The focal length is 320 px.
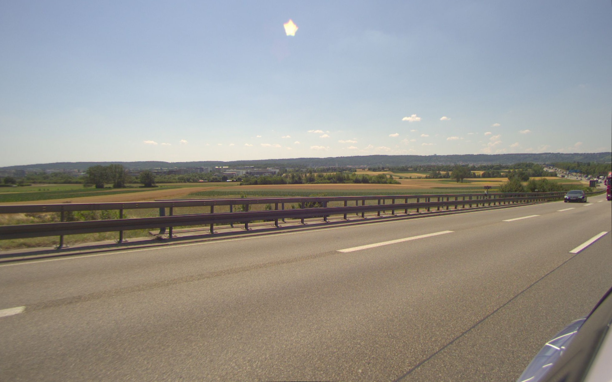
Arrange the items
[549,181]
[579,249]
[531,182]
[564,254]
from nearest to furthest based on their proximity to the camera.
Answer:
1. [564,254]
2. [579,249]
3. [531,182]
4. [549,181]

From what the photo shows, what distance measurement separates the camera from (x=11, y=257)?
271 inches

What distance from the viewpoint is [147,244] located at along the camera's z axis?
840 centimetres

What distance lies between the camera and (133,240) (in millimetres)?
8866

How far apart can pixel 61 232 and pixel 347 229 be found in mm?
8856

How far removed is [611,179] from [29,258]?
199 ft

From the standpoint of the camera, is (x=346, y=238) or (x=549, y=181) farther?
(x=549, y=181)

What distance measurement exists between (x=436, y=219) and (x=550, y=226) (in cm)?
448

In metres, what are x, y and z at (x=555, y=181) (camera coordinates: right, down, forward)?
(45.24, -1.04, 56.44)

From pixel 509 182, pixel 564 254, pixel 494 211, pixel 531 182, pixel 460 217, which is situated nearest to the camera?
pixel 564 254

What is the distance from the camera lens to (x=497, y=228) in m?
12.1

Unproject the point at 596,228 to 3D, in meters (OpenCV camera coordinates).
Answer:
(11.38, 1.52, 12.23)

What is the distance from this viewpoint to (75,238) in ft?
27.9

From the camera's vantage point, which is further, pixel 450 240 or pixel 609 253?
pixel 450 240

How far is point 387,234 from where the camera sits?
34.9ft

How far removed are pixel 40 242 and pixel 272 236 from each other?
19.8 feet

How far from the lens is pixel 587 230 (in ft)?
37.9

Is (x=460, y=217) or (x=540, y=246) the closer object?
(x=540, y=246)

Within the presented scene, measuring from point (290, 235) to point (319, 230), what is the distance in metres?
1.47

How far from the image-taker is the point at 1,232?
22.8ft

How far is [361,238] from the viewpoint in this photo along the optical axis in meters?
9.70

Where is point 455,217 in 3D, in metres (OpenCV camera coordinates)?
(8.09, 1.54, 16.64)

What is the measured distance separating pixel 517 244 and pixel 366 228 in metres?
4.93
